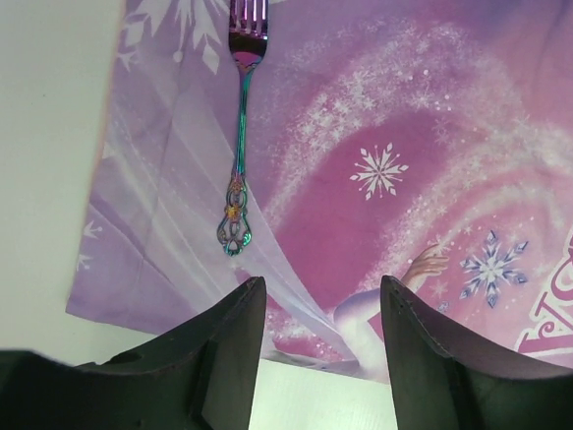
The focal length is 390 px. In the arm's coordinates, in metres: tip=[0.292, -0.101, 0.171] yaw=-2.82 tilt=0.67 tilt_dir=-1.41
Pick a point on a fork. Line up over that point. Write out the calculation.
Fork: pixel (248, 14)
Spot straight below the gripper: (300, 220)
Offset right in the picture ≈ -0.032 m
Offset up in the picture ≈ 0.144 m
Picture right, in the arm's axes = (cos(yaw), sin(yaw)) = (cos(-2.82), sin(-2.82)) = (-0.949, -0.316)
Picture up, in the arm's axes = (-sin(yaw), cos(yaw)) = (0.316, -0.949)
Move = offset right × picture right + offset up × picture up = -0.032 × (-0.949, -0.316) + 0.144 × (0.316, -0.949) = (0.076, -0.127) m
Target = tip + move = (0.292, -0.101) + (0.076, -0.127) = (0.368, -0.228) m
Distance to move = √(0.076² + (-0.127)²) = 0.148 m
Already lined up (within 0.02 m)? 0.148 ≥ 0.02, so no
